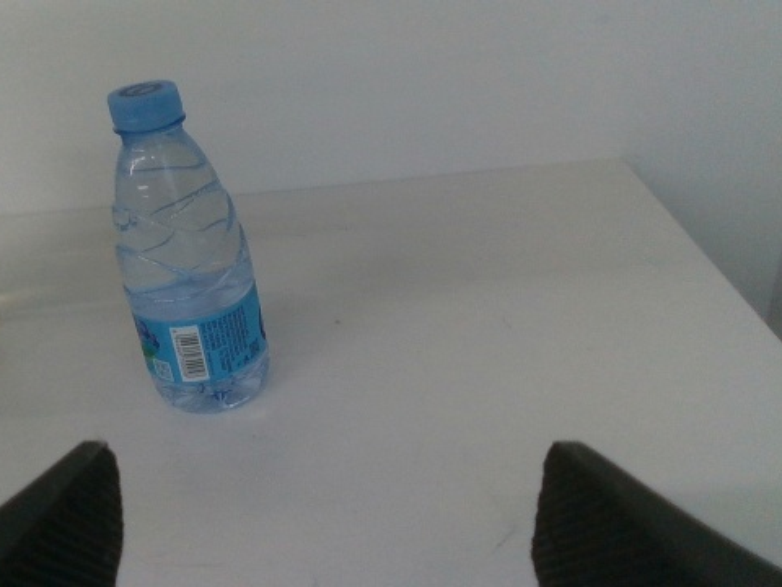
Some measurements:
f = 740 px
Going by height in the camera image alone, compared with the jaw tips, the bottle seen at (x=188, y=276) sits higher.
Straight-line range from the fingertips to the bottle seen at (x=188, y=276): 23.5 centimetres.
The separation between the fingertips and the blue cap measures 23.5 centimetres.
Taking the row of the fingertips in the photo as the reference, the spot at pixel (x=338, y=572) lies below it.
